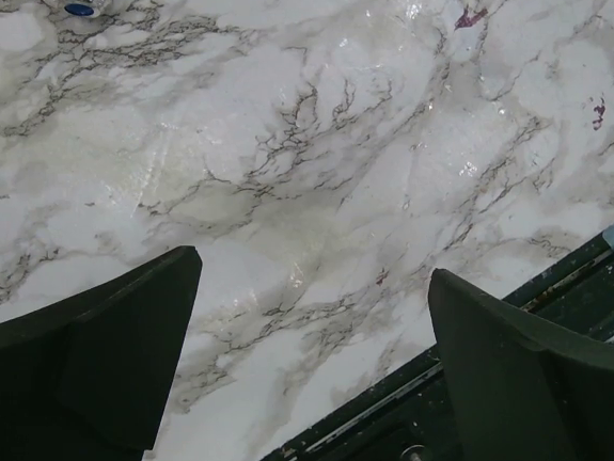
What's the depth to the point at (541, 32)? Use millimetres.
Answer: The distance between the lens and the point at (541, 32) is 307 mm.
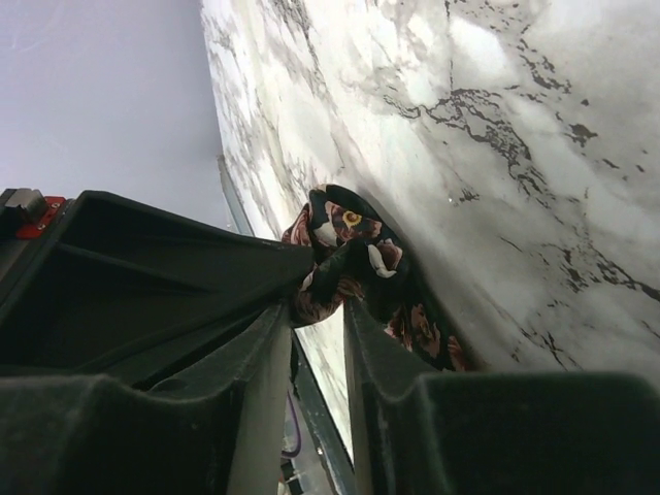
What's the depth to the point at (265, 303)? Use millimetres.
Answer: The distance between the lens and the point at (265, 303) is 137 mm.
